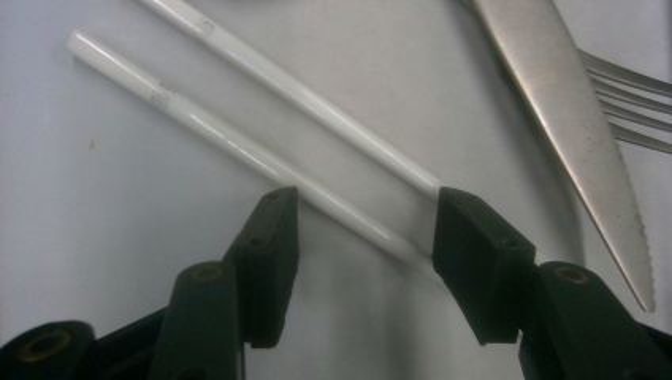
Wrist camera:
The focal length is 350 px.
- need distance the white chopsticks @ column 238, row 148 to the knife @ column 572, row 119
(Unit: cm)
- Just about 10.1 centimeters.
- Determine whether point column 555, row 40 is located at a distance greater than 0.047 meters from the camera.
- yes
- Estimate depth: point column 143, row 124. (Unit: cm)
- Approximately 10.9 centimeters.
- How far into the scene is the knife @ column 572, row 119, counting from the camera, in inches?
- The camera is 3.9 inches from the knife @ column 572, row 119.
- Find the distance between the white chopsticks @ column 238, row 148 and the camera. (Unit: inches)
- It's roughly 4.3 inches from the lens.
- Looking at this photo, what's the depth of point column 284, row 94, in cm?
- The depth is 11.1 centimeters.
